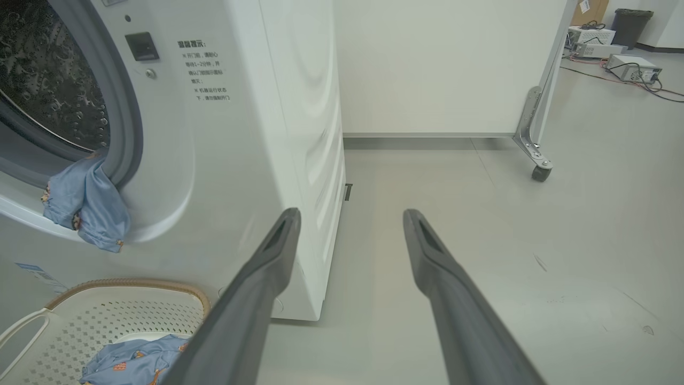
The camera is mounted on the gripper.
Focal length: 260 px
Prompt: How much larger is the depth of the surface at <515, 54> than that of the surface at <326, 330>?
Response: 10.3 in

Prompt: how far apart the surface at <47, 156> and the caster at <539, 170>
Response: 43.8 in

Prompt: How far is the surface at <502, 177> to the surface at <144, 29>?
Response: 36.8 in

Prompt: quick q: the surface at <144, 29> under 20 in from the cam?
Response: yep

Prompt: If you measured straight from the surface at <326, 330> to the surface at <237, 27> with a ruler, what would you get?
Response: 18.7 in

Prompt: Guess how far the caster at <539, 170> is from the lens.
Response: 31.4 in

